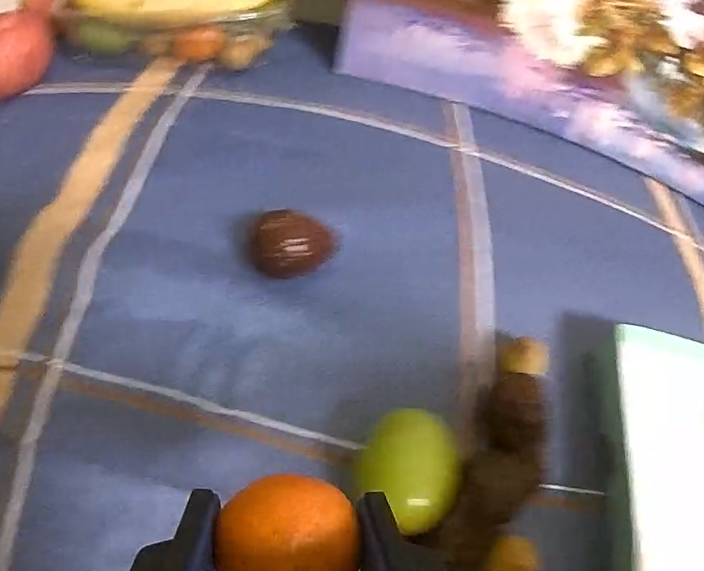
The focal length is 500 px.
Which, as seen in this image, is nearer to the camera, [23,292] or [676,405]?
[23,292]

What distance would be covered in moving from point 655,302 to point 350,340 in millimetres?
223

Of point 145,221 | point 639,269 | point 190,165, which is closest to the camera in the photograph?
point 145,221

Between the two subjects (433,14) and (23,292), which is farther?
(433,14)

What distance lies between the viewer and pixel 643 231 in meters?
0.345

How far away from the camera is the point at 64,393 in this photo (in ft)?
0.613

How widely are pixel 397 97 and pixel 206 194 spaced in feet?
0.599

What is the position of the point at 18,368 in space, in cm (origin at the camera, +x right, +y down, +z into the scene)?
(-15.2, 3.3, 18.8)

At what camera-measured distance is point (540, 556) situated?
19.1 cm

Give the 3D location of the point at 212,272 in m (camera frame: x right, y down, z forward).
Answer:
(-0.068, -0.008, 0.239)

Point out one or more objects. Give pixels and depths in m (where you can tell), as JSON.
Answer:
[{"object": "dark brown fruit", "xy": [289, 241], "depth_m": 0.232}, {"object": "glass bowl", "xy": [257, 18]}, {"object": "blue checked tablecloth", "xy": [111, 369], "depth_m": 0.199}]

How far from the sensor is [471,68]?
366 millimetres

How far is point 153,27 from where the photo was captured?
32.2 centimetres

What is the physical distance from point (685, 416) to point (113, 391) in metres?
0.324

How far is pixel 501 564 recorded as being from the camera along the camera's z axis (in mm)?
168

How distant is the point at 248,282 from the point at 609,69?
344mm

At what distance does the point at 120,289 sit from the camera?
22.2 centimetres

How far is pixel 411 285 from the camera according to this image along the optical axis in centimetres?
25.9
